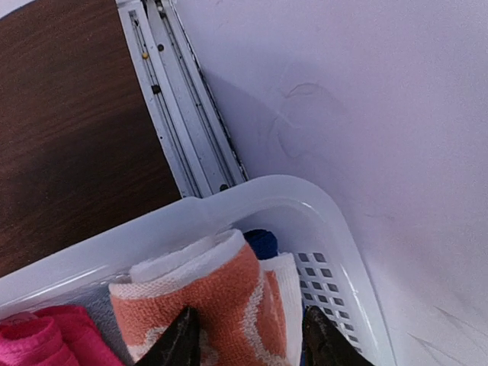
Input: In the picture from the camera on the wrist, what's the up/down difference between the cloth @ (x=239, y=295) and the gripper's direction line, in metres?
Output: Go 0.010 m up.
Input: how much do we shift the wrist sideways to center the fingers on the cloth @ (x=239, y=295)
(in metres)
Output: 0.005 m to the left, roughly.
Input: how far ahead of the gripper tips is the cloth @ (x=239, y=295) along its axis
(in metres)
Output: Approx. 0.005 m.
